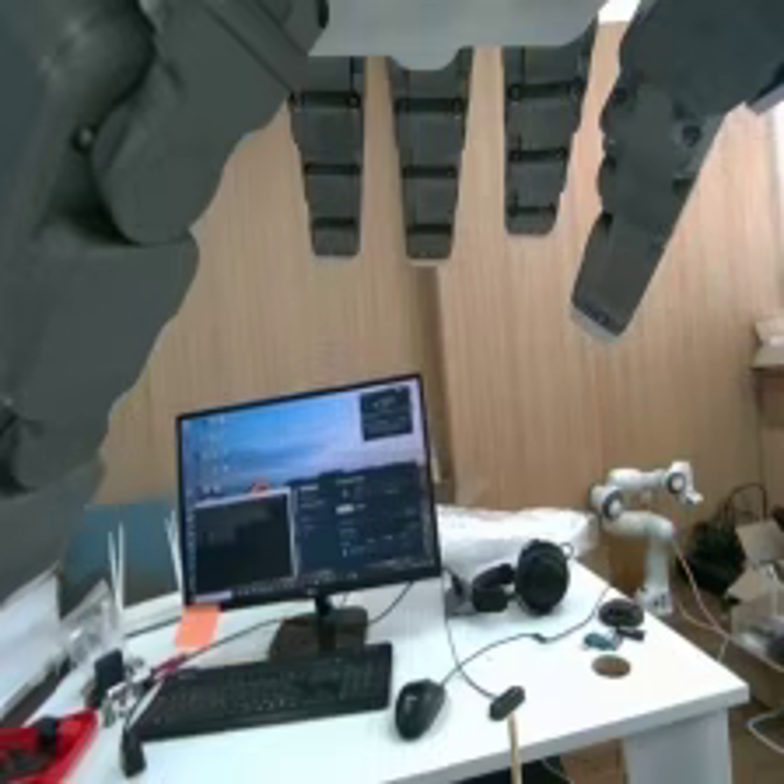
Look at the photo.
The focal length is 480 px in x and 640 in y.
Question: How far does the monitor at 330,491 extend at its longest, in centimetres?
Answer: 53.5 cm

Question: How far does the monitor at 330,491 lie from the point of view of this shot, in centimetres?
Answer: 100.9 cm

